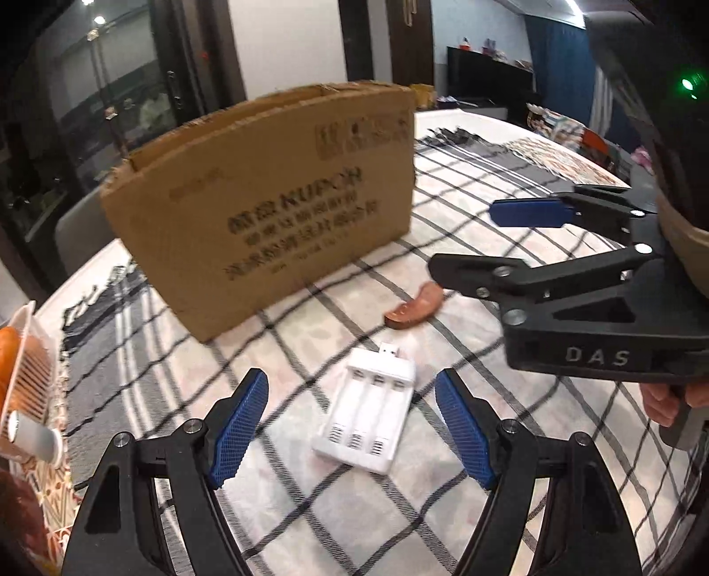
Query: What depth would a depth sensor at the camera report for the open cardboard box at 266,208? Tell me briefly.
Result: Around 167 mm.
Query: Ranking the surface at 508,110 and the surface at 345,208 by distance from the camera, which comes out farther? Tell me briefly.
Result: That would be the surface at 508,110.
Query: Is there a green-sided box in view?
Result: no
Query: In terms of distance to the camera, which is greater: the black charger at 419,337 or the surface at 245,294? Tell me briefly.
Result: I can't answer that: there isn't a black charger in the photo.
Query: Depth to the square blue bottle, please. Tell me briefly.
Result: I don't see the square blue bottle anywhere in the frame.
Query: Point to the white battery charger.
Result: 366,414
